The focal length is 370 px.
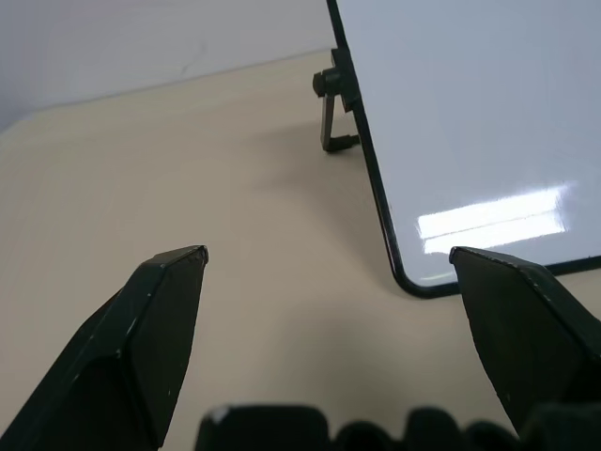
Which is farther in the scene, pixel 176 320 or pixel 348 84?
pixel 348 84

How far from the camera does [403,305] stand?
166 mm

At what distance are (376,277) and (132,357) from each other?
139 millimetres

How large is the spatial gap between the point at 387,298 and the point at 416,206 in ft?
0.150

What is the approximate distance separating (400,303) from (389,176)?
61 mm

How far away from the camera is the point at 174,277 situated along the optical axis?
0.255ft

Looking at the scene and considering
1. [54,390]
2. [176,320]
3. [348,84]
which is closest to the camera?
[54,390]

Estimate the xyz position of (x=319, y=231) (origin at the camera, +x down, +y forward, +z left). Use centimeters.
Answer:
(0.3, 22.0, -1.1)

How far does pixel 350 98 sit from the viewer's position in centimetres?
19.2

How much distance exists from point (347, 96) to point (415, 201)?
0.065 metres

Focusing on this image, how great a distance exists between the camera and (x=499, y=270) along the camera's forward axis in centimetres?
8.1

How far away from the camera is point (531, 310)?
70 mm

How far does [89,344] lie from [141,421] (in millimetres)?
17

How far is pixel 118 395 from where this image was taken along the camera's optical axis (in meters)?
0.061

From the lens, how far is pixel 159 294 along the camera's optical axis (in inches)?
2.74

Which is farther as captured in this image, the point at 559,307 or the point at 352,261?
the point at 352,261

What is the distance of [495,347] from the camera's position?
0.267 ft

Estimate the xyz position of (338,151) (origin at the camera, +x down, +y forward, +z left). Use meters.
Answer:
(-0.059, 0.291, -0.030)

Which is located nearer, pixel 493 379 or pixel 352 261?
pixel 493 379

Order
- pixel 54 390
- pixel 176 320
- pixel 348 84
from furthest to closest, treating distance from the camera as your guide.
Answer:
pixel 348 84, pixel 176 320, pixel 54 390

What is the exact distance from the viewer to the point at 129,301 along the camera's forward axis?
0.218ft

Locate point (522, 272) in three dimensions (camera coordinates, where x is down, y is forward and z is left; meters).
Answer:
(0.009, 0.074, -0.045)

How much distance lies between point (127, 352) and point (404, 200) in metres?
0.145
